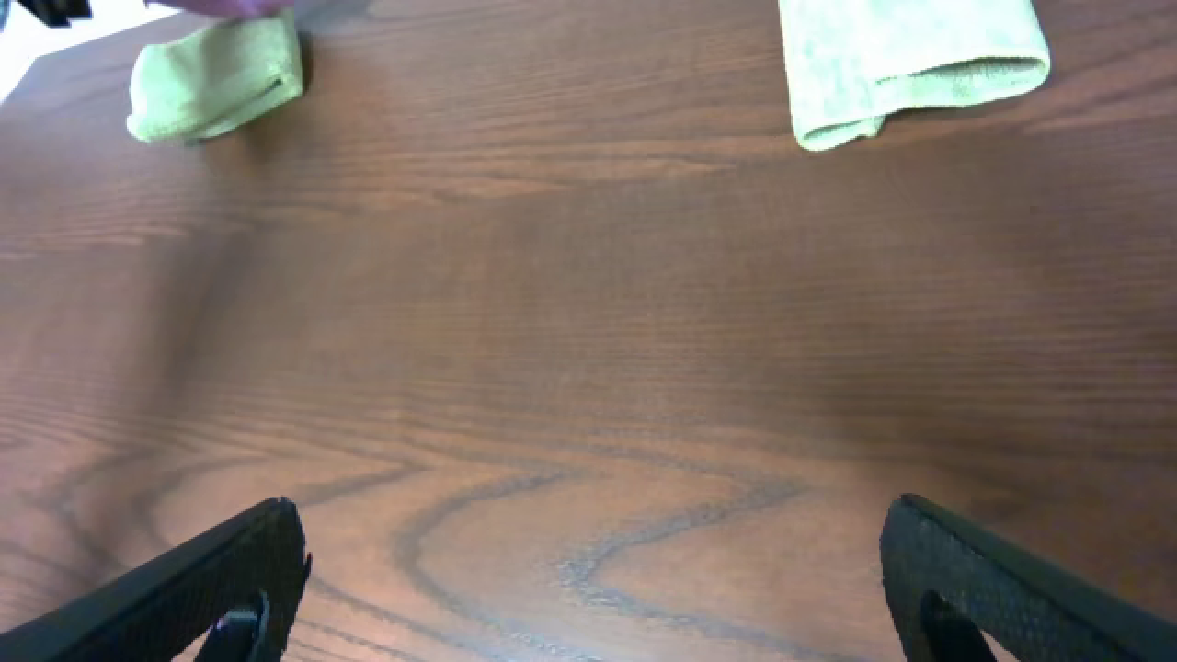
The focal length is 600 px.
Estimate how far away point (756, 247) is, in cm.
31.5
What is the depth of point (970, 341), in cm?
25.9
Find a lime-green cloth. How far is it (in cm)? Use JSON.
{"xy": [217, 76], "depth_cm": 53.4}
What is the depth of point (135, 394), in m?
0.446
